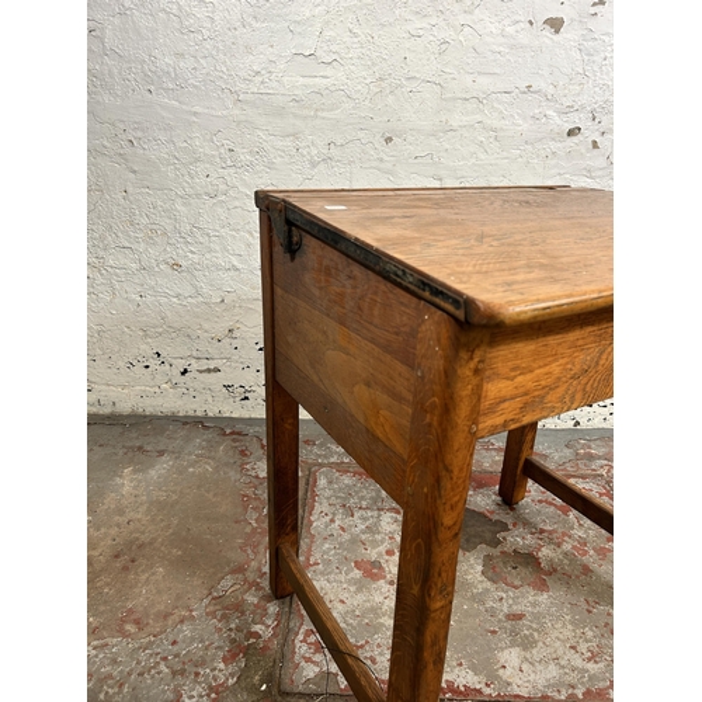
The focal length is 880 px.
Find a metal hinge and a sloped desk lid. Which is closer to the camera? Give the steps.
Metal hinge: at (284, 228), depth ≈ 121.3 cm
Sloped desk lid: at (472, 243), depth ≈ 106.6 cm
Comparison: 106.6 < 121.3
Closer: sloped desk lid
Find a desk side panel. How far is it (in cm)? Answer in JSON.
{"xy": [348, 354], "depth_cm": 111.2}
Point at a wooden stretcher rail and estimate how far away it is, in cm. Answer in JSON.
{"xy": [570, 493], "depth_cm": 167.8}
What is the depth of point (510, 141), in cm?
190.6
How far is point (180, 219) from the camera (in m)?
1.941
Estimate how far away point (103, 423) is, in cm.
210.4
